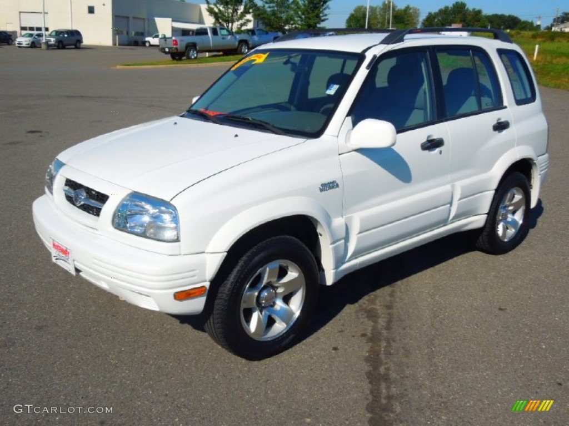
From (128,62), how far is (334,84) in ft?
106

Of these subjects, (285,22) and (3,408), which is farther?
(285,22)

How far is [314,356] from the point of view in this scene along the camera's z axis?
382cm

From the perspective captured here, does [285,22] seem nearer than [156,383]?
No

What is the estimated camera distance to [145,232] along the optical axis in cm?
329

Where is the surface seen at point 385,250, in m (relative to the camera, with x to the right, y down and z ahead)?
(0.72, 0.27, 4.32)

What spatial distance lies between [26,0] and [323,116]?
73431 millimetres

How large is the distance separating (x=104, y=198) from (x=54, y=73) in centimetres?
2264

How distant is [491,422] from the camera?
3.22 m

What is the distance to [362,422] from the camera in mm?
3195

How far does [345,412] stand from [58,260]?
76.7 inches

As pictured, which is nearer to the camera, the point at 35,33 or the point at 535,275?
the point at 535,275

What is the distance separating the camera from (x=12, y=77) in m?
21.5

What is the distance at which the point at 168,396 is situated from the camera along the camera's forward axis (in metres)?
3.37

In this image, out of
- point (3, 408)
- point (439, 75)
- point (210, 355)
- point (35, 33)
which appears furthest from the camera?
point (35, 33)

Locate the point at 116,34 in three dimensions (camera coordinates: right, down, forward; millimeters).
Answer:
(-19242, -20514, 69750)

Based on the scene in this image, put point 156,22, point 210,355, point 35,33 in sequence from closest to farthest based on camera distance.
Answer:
point 210,355
point 35,33
point 156,22

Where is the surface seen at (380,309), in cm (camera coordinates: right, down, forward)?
(71, 71, 447)

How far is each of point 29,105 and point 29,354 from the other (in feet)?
38.3

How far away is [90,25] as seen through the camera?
229ft

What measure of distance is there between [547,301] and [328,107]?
2.27m

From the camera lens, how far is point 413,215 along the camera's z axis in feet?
14.4

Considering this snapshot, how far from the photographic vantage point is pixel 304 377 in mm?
3588
